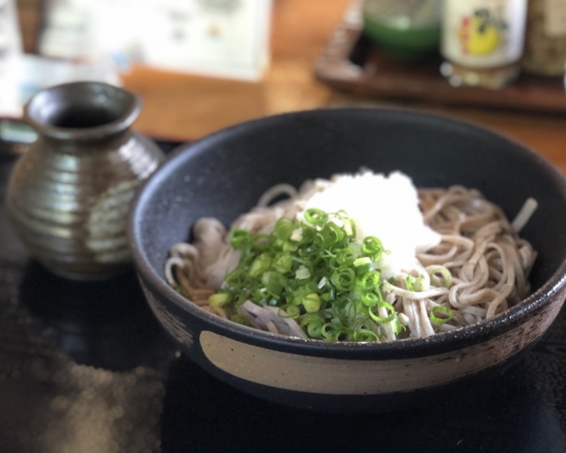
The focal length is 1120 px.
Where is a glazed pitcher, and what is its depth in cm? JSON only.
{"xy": [80, 179], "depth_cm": 49.3}
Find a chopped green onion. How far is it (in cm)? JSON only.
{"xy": [312, 276], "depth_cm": 43.9}
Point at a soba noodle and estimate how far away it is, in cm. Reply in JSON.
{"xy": [414, 294], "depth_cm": 43.6}
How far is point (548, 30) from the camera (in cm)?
62.5
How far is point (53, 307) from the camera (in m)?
0.499
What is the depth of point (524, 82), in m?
0.641
